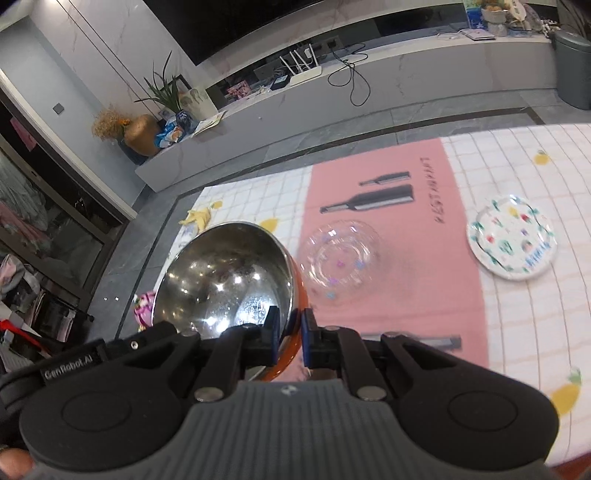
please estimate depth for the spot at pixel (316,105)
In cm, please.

133.7

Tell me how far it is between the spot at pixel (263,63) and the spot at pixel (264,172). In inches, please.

27.9

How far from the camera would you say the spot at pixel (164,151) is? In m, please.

1.802

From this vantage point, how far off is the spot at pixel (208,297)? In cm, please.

19.7

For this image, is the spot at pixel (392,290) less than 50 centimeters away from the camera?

yes

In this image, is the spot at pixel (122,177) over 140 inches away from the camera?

no

